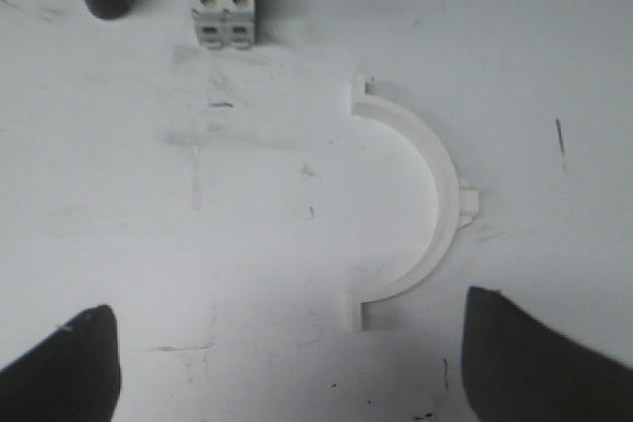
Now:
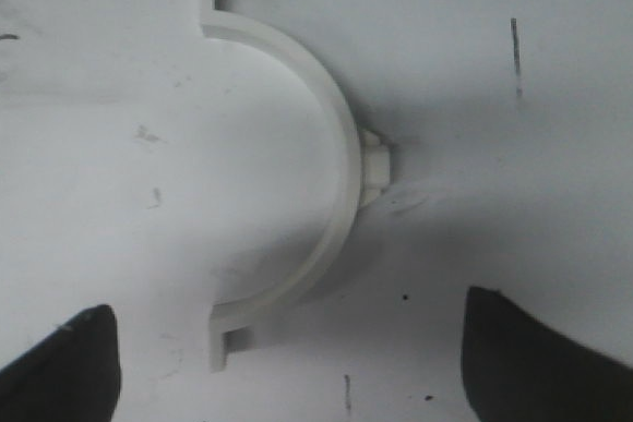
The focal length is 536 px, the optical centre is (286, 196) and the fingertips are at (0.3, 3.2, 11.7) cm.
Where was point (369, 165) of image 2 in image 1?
[464, 198]
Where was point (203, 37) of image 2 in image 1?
[349, 114]
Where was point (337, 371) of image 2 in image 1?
[438, 355]
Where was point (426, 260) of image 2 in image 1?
[503, 276]
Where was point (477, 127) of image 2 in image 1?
[536, 186]
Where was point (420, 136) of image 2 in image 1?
[497, 189]
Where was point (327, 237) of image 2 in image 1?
[434, 246]
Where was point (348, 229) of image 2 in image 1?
[448, 244]
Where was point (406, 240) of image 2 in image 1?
[488, 260]
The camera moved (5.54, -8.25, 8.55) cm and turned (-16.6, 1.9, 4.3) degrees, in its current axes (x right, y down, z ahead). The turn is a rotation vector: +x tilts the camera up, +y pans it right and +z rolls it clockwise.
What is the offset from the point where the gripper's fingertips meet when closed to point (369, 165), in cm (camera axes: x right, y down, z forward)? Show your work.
In image 1: (464, 198)
Lens distortion: small
Corrected for the turn = (464, 198) rotated by (16.6, -1.9, -4.3) degrees = (446, 26)
Shift in y = 26 - 165 = -139 px
Pixels from centre = 26 - 196 = -170 px
Depth = (focal length * move down - pixels from centre * move ahead) / shift = (536 * (-8.25) - (-170) * 8.55) / (-139) = (-4422 - (-1453.5)) / (-139) = -2968.5 / (-139) = 21.4 cm
Right of the camera = (x - centre x) * depth / focal length = (369 - 286) * 21.4 / 536 = 3.3 cm
Down from the camera = (y - centre y) * depth / focal length = (165 - 196) * 21.4 / 536 = -1.2 cm
From the fingertips = (right, down, depth) - fingertips = (3.3, -1.2, 21.4) - (0.3, 3.2, 11.7) = (3.0, -4.4, 9.7) cm
Between the fingers? no
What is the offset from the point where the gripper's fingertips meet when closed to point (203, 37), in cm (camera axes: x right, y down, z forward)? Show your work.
In image 1: (349, 114)
Lens distortion: small
Corrected for the turn = (349, 114) rotated by (16.6, -1.9, -4.3) degrees = (323, -61)
Shift in x = 323 - 203 = 120 px
Pixels from centre = 323 - 286 = 37 px
Depth = (focal length * move right - pixels from centre * move ahead) / shift = (536 * 5.54 - 37 * 8.55) / 120 = (2969.44 - 316.35) / 120 = 2653.09 / 120 = 22.1 cm
Right of the camera = (x - centre x) * depth / focal length = (203 - 286) * 22.1 / 536 = -3.4 cm
Down from the camera = (y - centre y) * depth / focal length = (37 - 196) * 22.1 / 536 = -6.6 cm
From the fingertips = (right, down, depth) - fingertips = (-3.4, -6.6, 22.1) - (0.3, 3.2, 11.7) = (-3.7, -9.8, 10.4) cm
Between the fingers? no
